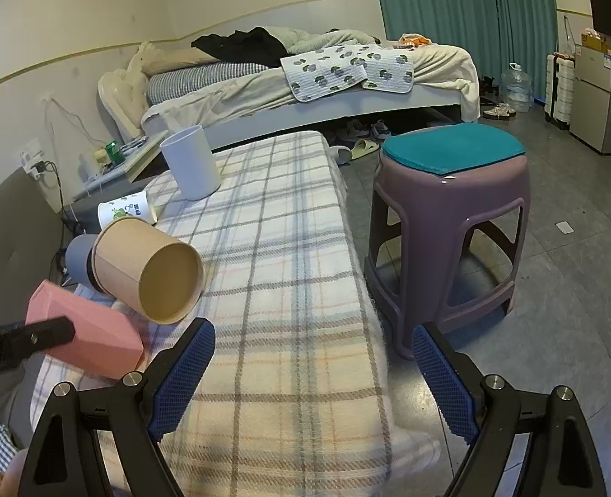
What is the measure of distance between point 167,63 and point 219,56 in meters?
0.390

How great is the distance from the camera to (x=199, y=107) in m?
1.292

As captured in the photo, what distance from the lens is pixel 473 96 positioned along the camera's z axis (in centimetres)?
117.8

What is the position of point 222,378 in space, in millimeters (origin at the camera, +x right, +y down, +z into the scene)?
(-60, 93, 178)

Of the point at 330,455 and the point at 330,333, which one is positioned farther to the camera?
the point at 330,333

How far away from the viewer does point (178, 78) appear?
1348 millimetres

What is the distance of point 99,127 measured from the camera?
114.1 cm

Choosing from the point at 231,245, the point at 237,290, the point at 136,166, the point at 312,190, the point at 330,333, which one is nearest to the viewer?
the point at 330,333

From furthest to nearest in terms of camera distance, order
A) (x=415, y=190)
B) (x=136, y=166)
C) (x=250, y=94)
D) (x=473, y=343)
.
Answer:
(x=250, y=94) → (x=136, y=166) → (x=473, y=343) → (x=415, y=190)

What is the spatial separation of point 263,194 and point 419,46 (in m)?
1.532

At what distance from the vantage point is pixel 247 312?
0.727 ft

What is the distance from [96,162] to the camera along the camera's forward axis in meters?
1.027

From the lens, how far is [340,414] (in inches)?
5.68

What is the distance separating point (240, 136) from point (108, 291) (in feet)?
4.423

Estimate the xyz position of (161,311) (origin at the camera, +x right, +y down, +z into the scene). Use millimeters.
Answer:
(-124, 54, 212)

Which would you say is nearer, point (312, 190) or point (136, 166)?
point (312, 190)

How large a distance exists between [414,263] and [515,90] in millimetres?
2508

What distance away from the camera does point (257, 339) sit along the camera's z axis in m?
0.199

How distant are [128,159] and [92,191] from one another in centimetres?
22.4

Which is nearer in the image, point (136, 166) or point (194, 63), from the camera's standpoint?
point (136, 166)

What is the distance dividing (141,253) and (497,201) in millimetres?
518

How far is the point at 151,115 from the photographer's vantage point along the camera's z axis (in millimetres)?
1298

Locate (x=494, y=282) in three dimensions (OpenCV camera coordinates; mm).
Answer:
(588, 107, 720)
